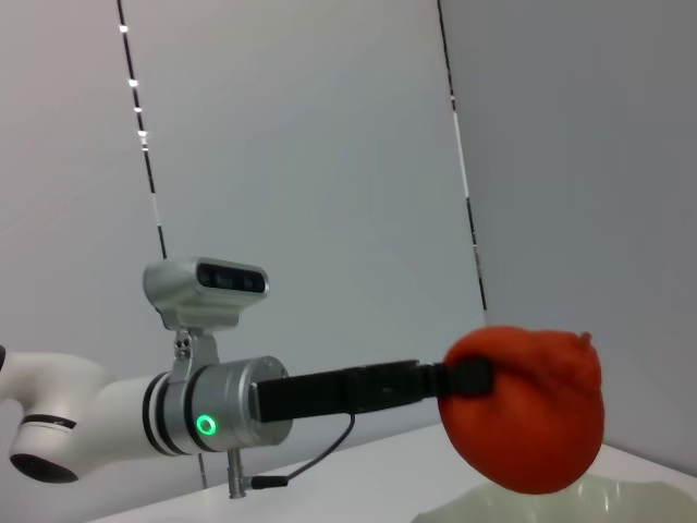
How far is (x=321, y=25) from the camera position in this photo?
0.832 m

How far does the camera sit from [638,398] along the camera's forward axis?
66.4cm

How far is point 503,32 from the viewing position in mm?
760

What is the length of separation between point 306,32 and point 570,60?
33.1 cm

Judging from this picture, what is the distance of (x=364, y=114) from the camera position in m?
0.850

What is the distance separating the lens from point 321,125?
32.95 inches

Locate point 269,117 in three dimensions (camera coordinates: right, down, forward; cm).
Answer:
(-10.7, -18.1, 81.9)

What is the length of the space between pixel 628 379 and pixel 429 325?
279 mm

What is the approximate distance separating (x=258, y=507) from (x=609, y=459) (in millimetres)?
370

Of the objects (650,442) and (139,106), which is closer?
(650,442)

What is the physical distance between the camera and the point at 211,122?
801 mm

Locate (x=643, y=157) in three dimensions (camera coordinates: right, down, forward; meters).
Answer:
(0.260, -0.096, 0.603)

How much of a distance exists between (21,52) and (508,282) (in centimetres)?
63.1

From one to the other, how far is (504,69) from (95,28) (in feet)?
1.548

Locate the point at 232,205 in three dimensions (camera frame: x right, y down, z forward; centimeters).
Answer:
(-15.2, -7.1, 81.2)

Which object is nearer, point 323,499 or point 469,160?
point 323,499

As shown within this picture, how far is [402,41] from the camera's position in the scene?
2.828ft

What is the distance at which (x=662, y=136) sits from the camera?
57.9cm

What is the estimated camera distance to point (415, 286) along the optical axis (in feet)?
2.885

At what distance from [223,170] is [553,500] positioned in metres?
0.524
